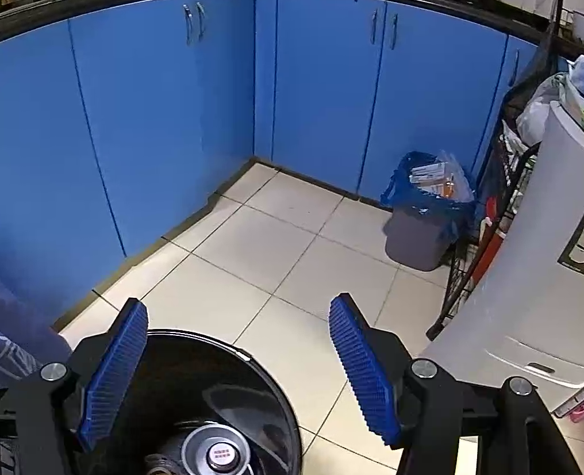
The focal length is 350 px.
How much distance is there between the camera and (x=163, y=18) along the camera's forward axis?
695 millimetres

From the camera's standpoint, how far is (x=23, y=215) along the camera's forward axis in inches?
23.08

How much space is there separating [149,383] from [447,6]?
3.522 feet

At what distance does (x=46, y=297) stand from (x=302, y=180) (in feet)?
3.364

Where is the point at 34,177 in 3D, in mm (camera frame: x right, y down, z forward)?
(-527, -117, 580)

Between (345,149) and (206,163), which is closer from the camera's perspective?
(206,163)

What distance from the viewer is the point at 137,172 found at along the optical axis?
0.862 m

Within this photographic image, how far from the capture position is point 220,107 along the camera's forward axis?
1.081 metres

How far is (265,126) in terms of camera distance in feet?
4.340

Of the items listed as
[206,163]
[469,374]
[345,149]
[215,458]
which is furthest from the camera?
[345,149]

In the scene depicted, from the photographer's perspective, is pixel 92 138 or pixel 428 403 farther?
pixel 92 138

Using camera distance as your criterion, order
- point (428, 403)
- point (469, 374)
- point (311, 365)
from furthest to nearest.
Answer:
point (311, 365), point (469, 374), point (428, 403)

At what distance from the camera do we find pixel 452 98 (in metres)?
0.927

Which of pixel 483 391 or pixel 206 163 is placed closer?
pixel 483 391

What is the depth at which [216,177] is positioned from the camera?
121.9 centimetres

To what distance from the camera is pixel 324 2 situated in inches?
35.94

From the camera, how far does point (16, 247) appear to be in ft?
1.948

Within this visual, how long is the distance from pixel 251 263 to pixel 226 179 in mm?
383

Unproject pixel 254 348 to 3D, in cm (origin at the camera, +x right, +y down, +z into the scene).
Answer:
(-8.8, 27.9, 85.7)

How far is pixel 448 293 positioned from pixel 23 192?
105.2 cm

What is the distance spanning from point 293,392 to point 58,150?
0.756 meters

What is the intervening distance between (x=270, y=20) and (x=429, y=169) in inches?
27.84

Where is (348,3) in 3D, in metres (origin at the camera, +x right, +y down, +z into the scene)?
(0.196, -0.688, 0.882)
